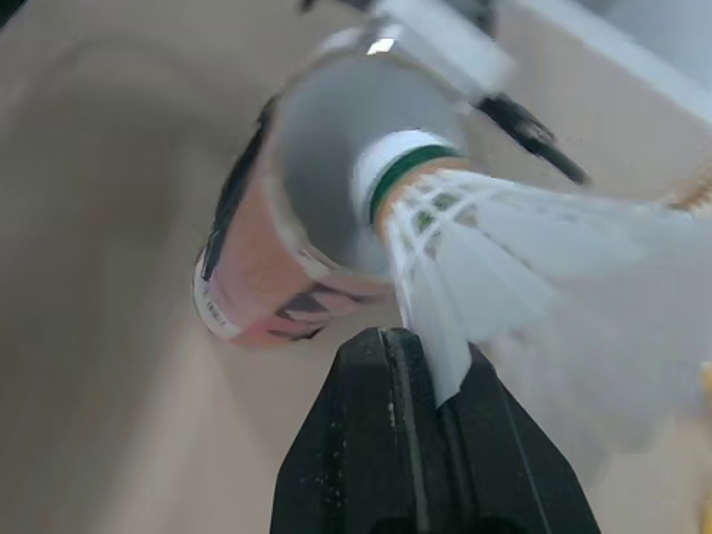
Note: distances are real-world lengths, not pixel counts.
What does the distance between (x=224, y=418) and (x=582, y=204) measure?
190 millimetres

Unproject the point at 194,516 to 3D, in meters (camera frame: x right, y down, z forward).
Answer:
(-0.061, 0.095, 0.209)

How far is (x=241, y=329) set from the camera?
9.17 inches

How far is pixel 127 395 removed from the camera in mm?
223

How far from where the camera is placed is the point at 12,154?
0.26 metres

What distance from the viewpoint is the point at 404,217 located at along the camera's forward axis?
0.329 ft

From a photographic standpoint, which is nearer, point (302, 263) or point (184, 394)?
point (302, 263)

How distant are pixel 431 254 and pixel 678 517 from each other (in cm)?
33.1

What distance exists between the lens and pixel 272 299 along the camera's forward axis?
7.34 inches

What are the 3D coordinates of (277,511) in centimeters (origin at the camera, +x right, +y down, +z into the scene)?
(-0.8, 2.6, 5.9)

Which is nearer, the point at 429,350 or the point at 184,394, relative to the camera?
the point at 429,350

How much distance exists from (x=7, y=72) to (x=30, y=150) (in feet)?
0.17

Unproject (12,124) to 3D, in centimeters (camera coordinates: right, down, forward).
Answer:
(-16.5, -6.9, 27.2)

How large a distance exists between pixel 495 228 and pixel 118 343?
7.60 inches

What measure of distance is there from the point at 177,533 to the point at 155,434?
0.04 metres

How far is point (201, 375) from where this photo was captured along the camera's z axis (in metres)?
0.24

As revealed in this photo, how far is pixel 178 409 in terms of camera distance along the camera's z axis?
22.9cm

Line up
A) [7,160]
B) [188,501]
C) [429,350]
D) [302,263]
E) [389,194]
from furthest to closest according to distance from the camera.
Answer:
[7,160] > [188,501] > [302,263] > [389,194] > [429,350]

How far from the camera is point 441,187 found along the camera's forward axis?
9.7 centimetres

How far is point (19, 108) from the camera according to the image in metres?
0.28

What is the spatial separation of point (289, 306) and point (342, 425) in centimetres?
12.2

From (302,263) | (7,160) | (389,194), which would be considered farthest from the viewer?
(7,160)
